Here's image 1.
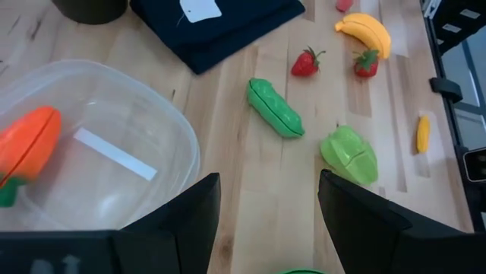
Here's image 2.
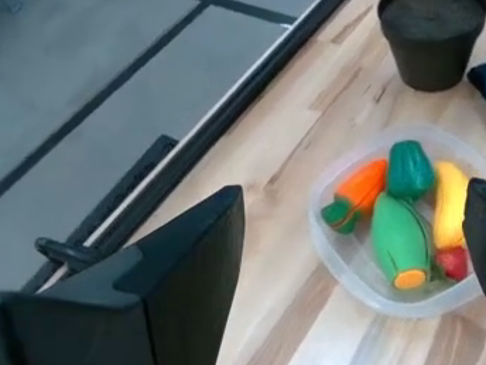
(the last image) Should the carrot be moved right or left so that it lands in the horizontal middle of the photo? left
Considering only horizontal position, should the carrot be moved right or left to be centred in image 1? right
